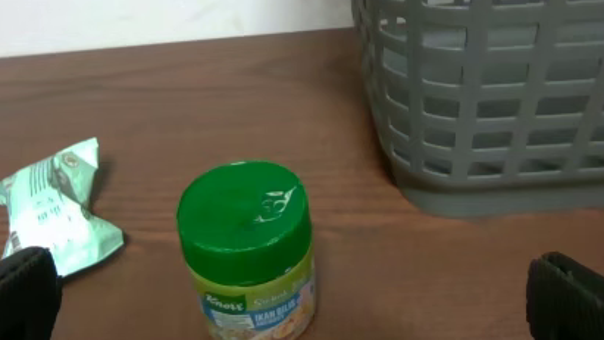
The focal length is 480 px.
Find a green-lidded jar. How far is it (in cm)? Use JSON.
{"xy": [243, 217], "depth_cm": 22.9}
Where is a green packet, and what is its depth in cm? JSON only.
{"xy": [44, 193], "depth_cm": 30.8}
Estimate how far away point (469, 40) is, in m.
0.236
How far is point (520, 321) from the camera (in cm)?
25.8
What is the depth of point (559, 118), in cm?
26.6
